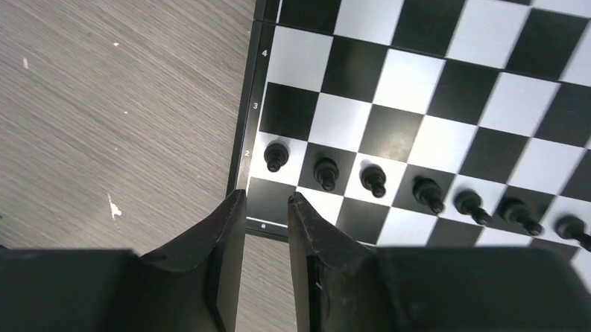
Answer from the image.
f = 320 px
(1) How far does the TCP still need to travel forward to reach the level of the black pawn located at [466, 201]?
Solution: 1.0 in
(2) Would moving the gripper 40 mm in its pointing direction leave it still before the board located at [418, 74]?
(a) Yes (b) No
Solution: (a)
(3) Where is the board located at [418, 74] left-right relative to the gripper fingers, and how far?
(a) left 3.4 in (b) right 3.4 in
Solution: (b)
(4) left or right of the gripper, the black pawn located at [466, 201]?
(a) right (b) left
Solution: (a)
